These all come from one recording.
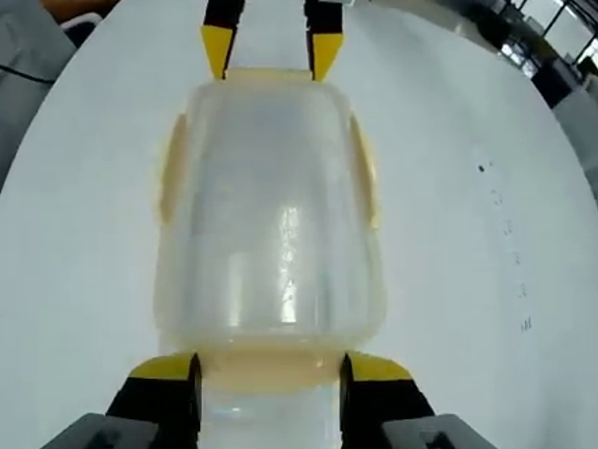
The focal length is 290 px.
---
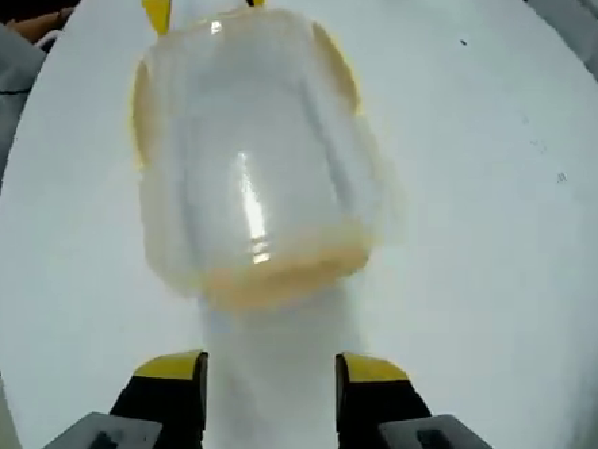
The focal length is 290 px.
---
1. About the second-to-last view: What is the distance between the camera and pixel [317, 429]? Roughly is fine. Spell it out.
Eighteen centimetres
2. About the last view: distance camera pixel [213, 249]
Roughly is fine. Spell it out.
Eighteen centimetres
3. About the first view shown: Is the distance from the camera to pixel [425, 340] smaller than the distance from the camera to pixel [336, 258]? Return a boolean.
False
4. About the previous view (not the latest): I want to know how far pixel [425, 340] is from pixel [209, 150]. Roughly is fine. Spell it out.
Twenty-four centimetres
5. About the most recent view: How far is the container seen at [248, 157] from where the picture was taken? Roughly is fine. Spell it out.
Twenty centimetres
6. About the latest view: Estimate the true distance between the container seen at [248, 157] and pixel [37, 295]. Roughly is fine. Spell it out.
Twenty-one centimetres
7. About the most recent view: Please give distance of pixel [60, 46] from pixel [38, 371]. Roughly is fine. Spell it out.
Forty-six centimetres
